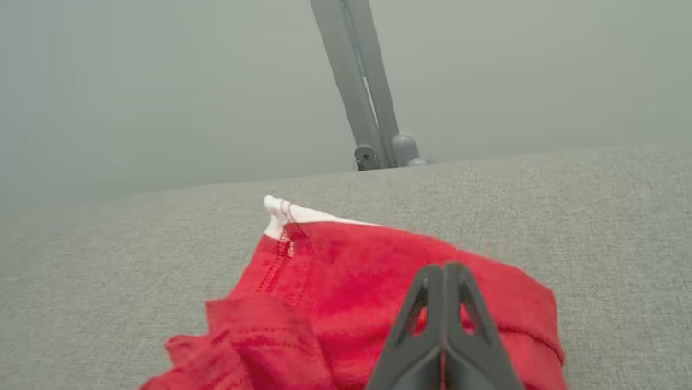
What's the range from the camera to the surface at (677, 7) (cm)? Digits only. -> 50.7
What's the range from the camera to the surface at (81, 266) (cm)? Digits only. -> 40.3
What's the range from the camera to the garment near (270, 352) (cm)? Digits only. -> 16.2
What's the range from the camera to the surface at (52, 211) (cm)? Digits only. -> 52.9
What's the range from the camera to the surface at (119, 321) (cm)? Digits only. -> 32.6
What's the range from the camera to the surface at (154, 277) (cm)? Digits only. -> 35.8
